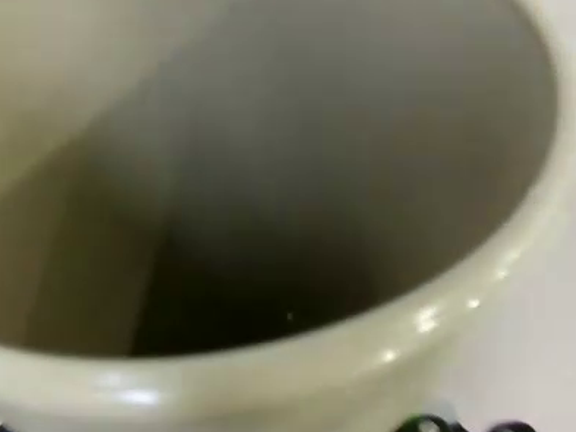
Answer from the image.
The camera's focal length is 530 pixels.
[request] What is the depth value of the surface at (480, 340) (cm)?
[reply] The camera is 31.6 centimetres from the surface at (480, 340).
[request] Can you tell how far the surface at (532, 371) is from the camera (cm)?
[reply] 31.9 centimetres or so.
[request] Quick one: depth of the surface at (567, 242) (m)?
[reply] Somewhere near 0.309 metres.
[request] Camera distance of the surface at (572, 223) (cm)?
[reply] Roughly 30.8 centimetres from the viewpoint.
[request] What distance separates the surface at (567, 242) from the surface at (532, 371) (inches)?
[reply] Roughly 3.4 inches in a straight line.
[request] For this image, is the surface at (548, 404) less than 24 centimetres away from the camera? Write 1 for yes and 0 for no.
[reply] 0
